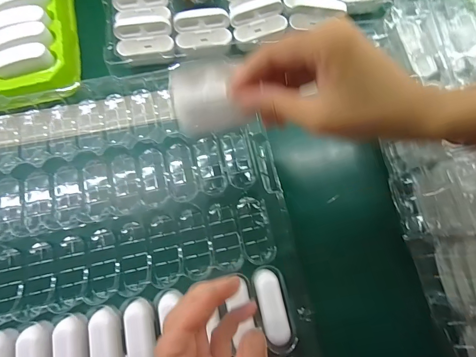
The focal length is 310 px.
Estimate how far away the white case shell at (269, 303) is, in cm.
29.1
